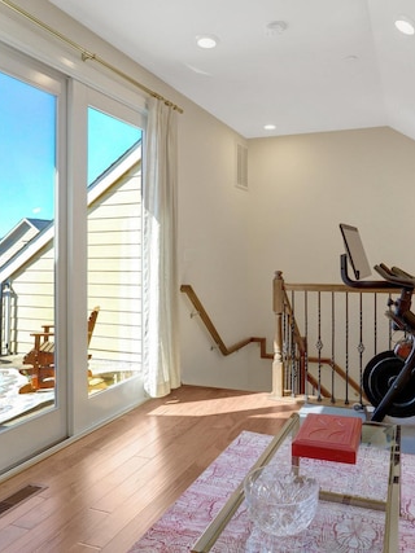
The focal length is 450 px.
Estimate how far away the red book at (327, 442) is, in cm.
163.3
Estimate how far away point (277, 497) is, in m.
1.40
